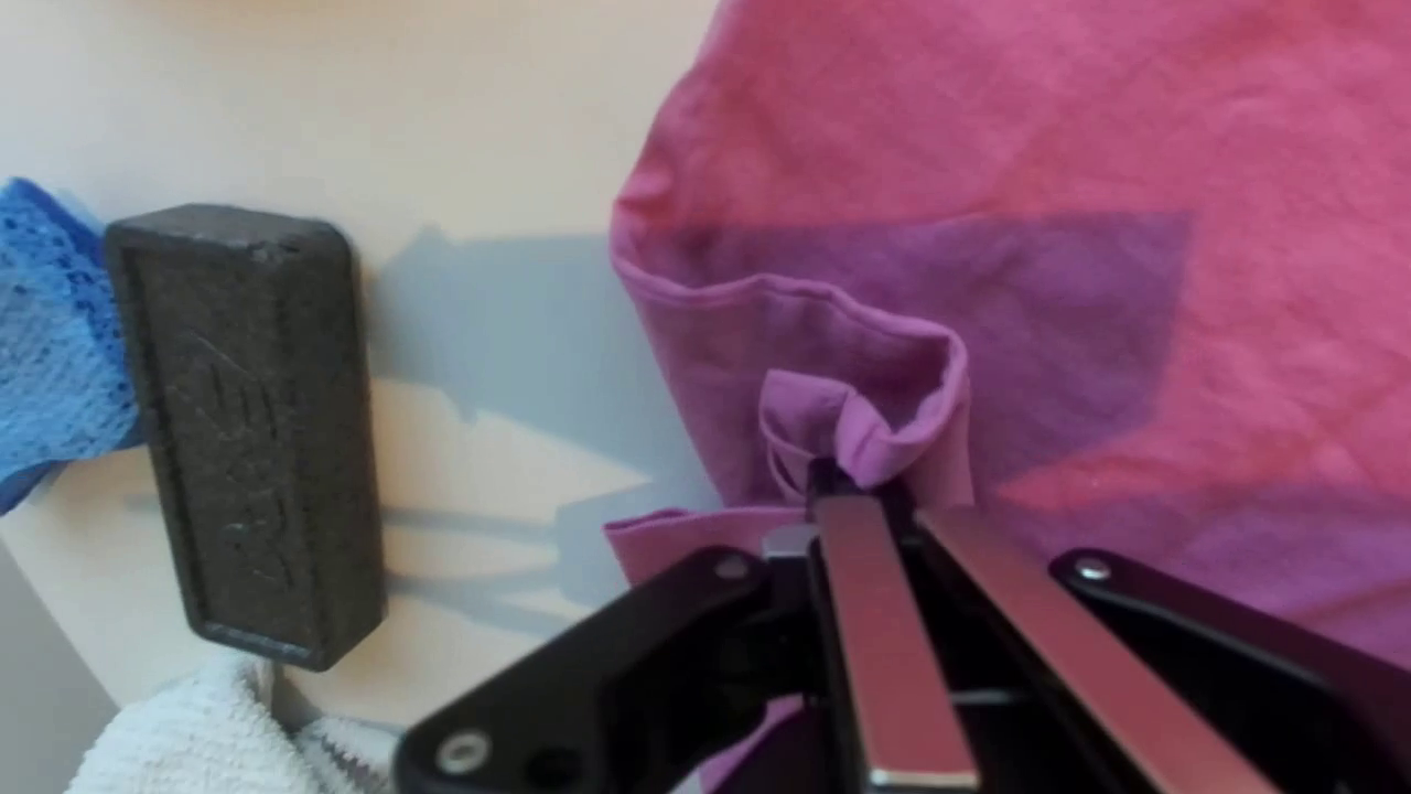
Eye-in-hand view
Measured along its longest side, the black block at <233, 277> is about 5.1 in.
